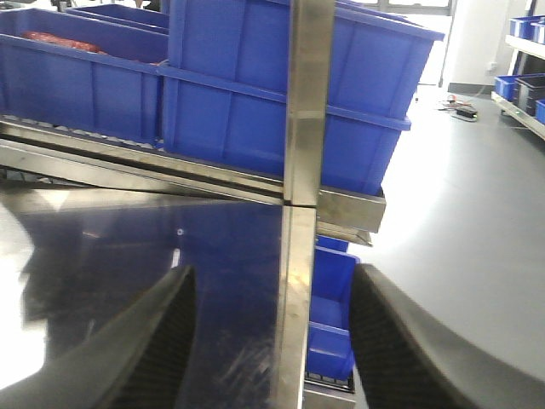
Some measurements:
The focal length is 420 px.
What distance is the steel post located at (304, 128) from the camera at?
About 0.704 metres.
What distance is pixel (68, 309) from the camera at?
About 0.505 metres.
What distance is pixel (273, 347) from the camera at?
About 0.462 metres.
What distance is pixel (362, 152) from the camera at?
About 0.813 metres.
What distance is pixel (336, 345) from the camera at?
About 1.047 metres.
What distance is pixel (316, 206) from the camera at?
About 0.765 metres.
